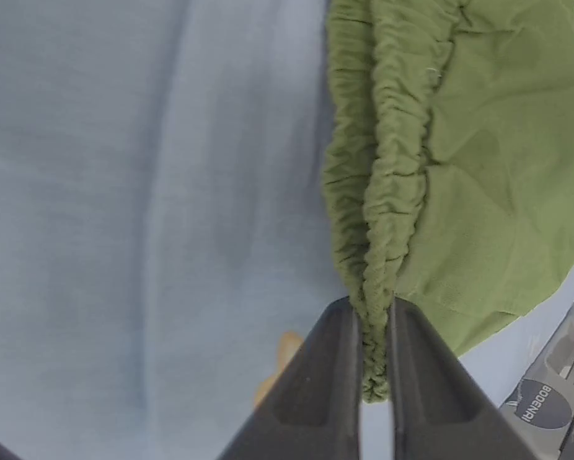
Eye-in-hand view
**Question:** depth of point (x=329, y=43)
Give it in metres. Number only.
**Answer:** 0.085

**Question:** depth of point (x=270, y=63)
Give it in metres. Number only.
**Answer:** 0.080

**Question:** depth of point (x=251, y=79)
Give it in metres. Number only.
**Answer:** 0.079

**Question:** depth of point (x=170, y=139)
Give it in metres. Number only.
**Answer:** 0.073

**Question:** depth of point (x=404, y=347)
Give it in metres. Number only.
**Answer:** 0.075

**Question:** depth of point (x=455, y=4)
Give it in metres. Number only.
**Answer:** 0.082

